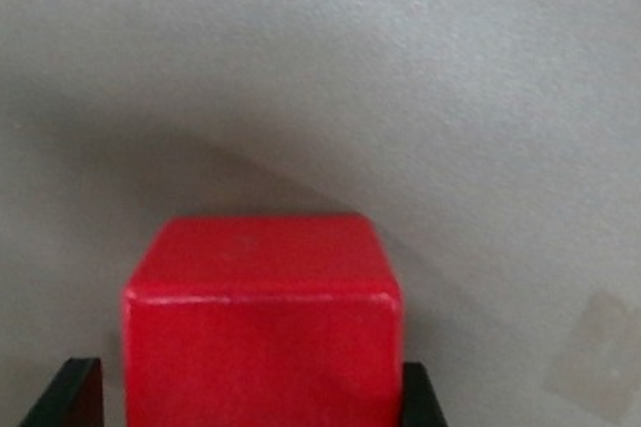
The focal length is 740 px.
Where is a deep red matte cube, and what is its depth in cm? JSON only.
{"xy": [260, 319], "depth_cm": 12.9}
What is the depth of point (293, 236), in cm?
15.9
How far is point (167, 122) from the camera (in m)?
0.17
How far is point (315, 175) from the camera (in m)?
0.17
